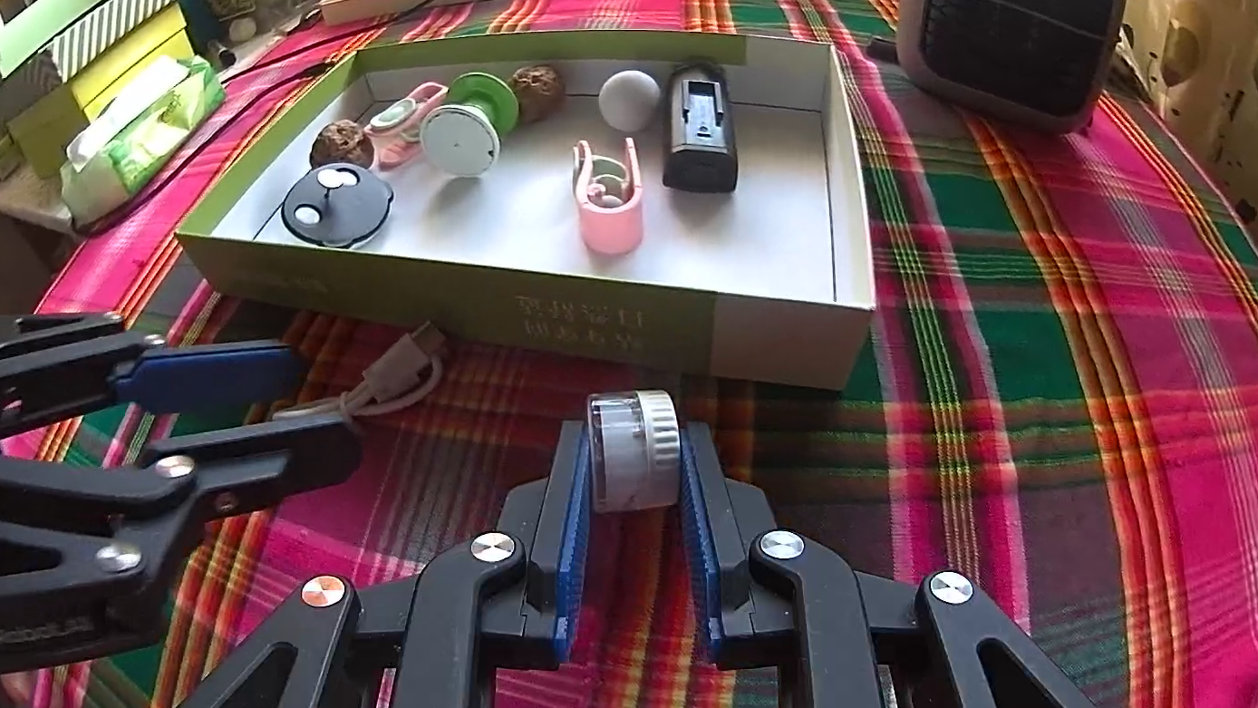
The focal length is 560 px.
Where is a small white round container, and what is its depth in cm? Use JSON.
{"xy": [633, 450], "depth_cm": 11.1}
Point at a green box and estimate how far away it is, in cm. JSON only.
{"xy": [778, 340], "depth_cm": 12.9}
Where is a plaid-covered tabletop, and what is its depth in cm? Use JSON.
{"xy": [1041, 417], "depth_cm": 12.8}
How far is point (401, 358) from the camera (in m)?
0.143
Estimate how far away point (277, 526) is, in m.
0.125
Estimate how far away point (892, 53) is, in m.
0.270
